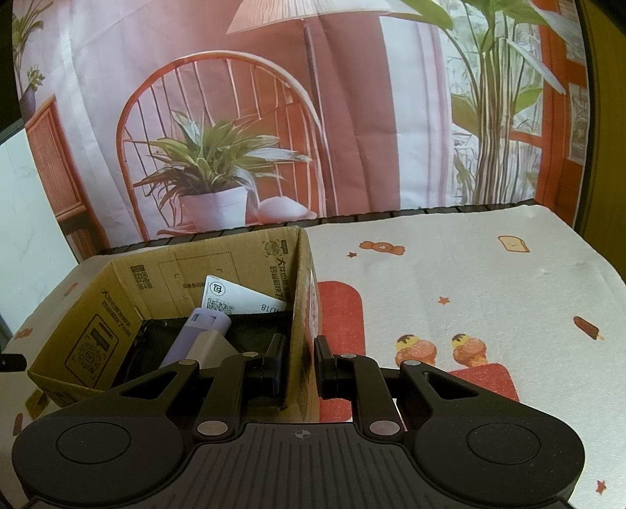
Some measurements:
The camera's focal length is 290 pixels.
Along the camera's viewing axis, the point at (286,381) is 0.103 m out.
The z-distance from the camera to the point at (223,30) is 0.325 m.
The point at (236,101) lies at roughly 0.405 m from the camera.
Checking the point at (167,195) against the point at (379,44), the one with less depth is the point at (379,44).
Seen from the camera, the point at (443,439) lies at a depth of 0.049 m.
The point at (236,396) sits 0.067 m from the camera.
